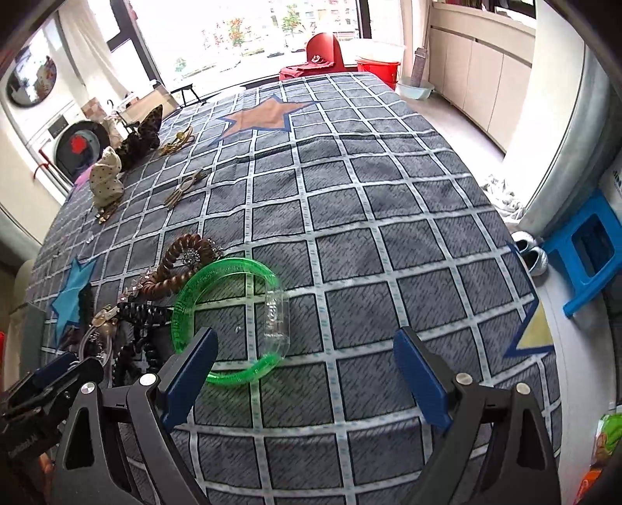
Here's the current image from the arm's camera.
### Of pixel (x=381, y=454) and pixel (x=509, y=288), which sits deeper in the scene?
pixel (x=509, y=288)

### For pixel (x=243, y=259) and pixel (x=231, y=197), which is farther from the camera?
pixel (x=231, y=197)

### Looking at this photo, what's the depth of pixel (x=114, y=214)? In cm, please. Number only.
23.2

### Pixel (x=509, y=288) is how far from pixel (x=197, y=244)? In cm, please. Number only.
21.6

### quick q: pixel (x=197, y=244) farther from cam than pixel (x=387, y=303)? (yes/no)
Yes.

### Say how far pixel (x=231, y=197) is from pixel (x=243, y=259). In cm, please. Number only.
7.8

